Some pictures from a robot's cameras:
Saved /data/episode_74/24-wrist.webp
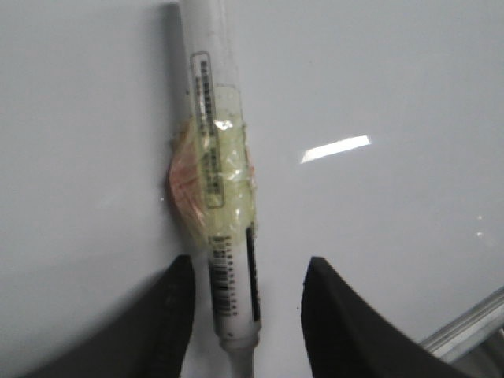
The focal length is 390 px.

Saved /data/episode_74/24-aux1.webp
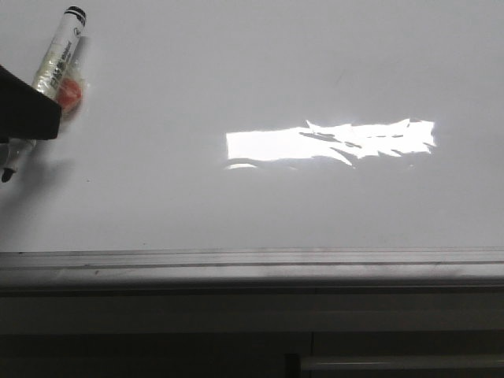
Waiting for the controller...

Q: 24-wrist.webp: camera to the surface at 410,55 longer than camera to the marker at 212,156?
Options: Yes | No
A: Yes
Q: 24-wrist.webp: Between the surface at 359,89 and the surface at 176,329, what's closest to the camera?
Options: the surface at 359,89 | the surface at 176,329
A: the surface at 176,329
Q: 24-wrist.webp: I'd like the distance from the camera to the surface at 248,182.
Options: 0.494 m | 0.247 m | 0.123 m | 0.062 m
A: 0.123 m
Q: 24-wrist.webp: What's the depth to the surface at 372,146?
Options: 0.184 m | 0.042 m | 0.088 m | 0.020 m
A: 0.184 m
